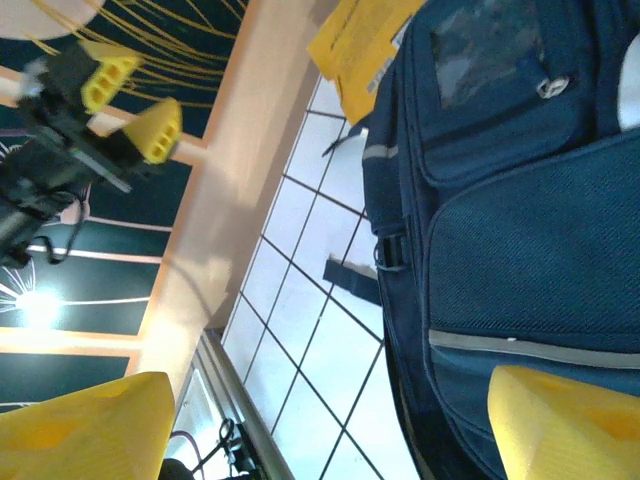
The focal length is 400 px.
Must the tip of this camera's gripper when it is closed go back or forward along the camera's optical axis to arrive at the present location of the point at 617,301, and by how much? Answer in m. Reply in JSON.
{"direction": "forward", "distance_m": 0.090}

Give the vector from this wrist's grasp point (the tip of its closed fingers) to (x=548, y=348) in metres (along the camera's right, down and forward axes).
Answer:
(0.114, 0.019, 0.106)

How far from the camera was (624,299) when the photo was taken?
181 mm

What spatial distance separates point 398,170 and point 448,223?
3.35 inches

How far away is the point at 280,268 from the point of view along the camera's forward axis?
0.555m

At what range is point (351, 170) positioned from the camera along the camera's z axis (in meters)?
0.471

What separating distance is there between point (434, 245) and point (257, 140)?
437mm

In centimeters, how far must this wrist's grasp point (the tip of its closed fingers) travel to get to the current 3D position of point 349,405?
33.3

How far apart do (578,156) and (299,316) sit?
1.172ft

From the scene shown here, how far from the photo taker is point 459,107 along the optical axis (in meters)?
0.299

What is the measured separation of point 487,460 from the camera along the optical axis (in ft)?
0.755

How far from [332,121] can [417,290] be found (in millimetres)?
307

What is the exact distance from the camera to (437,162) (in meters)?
0.297

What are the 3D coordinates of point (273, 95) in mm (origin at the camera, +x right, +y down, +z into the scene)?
(-73, -235, 622)

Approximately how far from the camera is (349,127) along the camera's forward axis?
49.1 centimetres

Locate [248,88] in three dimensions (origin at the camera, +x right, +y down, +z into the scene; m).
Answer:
(-0.109, -0.238, 0.602)

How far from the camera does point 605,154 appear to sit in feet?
0.661

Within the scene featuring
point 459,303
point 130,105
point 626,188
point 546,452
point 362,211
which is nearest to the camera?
point 546,452

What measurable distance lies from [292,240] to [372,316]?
190 mm

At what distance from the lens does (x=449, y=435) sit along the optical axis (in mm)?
258

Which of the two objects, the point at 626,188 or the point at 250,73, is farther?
the point at 250,73

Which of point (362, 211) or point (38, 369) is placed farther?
point (38, 369)

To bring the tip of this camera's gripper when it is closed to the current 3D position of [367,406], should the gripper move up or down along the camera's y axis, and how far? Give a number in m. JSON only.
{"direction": "down", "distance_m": 0.122}

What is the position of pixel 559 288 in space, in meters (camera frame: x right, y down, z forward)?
(0.127, 0.023, 0.207)

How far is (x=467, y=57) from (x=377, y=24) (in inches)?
8.07

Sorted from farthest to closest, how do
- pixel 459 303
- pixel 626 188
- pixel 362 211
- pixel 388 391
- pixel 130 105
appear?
pixel 130 105, pixel 362 211, pixel 388 391, pixel 459 303, pixel 626 188

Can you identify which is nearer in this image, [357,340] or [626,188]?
[626,188]
